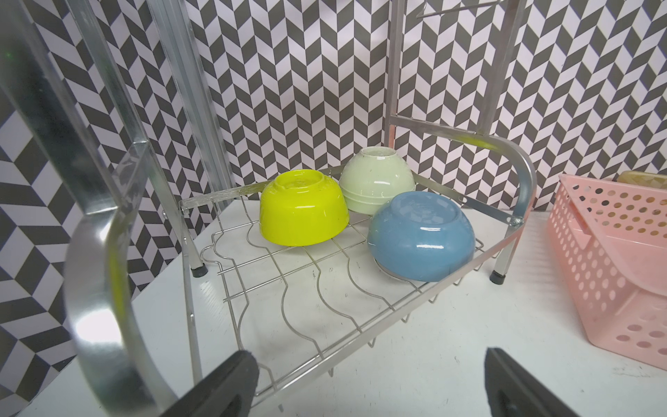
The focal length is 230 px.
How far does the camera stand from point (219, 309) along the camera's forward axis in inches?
10.47

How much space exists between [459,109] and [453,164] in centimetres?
9.7

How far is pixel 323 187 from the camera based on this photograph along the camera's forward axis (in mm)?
282

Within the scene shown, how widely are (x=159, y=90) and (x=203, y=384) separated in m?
0.440

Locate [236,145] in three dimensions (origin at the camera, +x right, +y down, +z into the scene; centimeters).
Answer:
(-21.6, -13.1, 47.0)

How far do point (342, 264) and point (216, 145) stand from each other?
0.334m

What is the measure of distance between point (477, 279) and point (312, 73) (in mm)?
395

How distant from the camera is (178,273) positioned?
31.5 cm

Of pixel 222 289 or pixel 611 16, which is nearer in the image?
pixel 222 289

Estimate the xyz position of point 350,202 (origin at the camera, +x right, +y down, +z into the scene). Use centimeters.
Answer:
(0.9, -1.7, 32.6)

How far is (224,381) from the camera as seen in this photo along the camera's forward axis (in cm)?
7.2

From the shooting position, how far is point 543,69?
0.379 meters

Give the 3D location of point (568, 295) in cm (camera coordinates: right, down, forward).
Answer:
(27.6, 9.2, 28.5)

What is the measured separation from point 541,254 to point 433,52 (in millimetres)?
339

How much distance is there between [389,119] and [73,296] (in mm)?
407

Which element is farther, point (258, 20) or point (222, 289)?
point (258, 20)

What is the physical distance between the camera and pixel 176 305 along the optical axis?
272mm

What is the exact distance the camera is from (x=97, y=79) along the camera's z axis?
278mm

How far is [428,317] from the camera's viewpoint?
0.259 m

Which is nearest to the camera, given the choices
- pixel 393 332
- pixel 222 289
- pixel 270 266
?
pixel 393 332

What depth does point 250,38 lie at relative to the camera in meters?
0.380

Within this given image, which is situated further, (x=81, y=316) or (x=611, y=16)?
(x=611, y=16)

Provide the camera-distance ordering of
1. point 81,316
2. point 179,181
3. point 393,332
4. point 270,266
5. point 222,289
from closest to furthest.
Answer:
point 81,316, point 393,332, point 222,289, point 270,266, point 179,181
